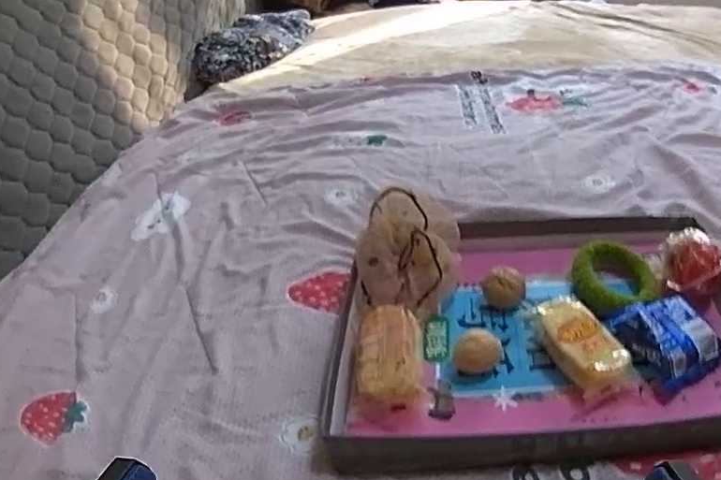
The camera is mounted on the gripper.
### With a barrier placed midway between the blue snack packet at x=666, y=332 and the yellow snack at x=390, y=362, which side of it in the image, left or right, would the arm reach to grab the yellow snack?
Left

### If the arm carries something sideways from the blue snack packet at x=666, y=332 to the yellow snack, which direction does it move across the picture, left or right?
Left

